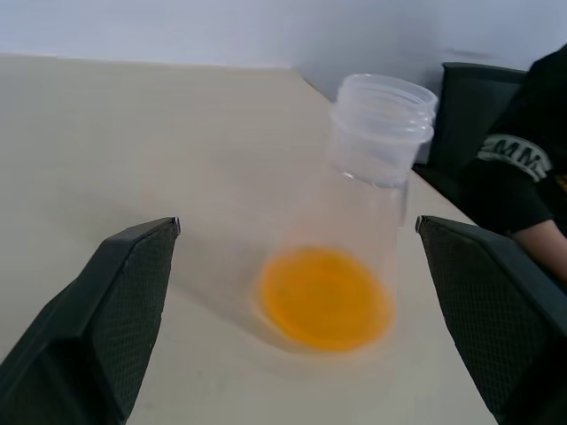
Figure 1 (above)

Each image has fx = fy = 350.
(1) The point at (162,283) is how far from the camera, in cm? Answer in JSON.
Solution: {"result_cm": 8.8}
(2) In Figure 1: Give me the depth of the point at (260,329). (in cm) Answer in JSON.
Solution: {"result_cm": 23.5}
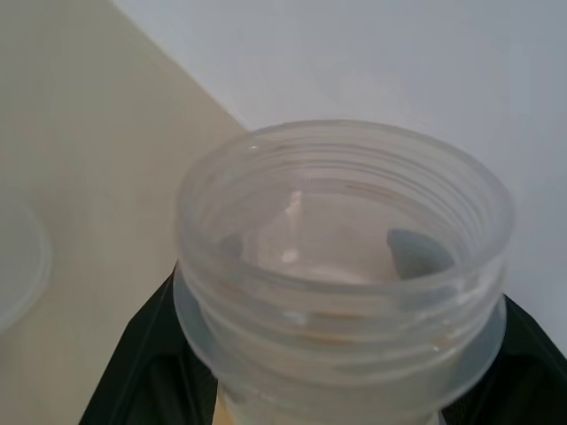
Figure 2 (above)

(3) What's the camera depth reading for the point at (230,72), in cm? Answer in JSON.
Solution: {"result_cm": 49.0}
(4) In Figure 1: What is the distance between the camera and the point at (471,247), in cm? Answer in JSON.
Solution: {"result_cm": 7.4}
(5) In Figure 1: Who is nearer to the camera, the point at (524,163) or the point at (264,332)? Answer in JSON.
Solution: {"result": "point at (264,332)"}
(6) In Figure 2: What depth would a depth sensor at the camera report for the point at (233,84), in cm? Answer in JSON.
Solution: {"result_cm": 49.5}
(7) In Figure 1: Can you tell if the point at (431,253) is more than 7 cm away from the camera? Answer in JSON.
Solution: {"result": true}
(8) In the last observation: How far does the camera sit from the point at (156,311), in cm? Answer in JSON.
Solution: {"result_cm": 6.7}
